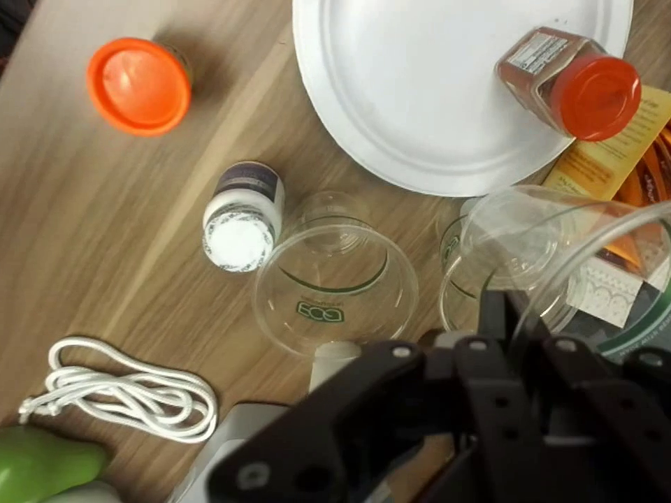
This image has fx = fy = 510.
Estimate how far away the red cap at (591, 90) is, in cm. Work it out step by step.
Actual size ≈ 4.5 cm
Opposite edges: (567, 67), (627, 124)
Size in the image = sqrt((627 - 567)^2 + (124 - 67)^2) = 83 px
Depth = focal length * actual size / size in the image = 510 * 4.5 / 83 = 27.7 cm
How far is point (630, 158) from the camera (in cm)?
32.5
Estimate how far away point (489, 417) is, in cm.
9.3
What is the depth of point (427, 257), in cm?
42.1
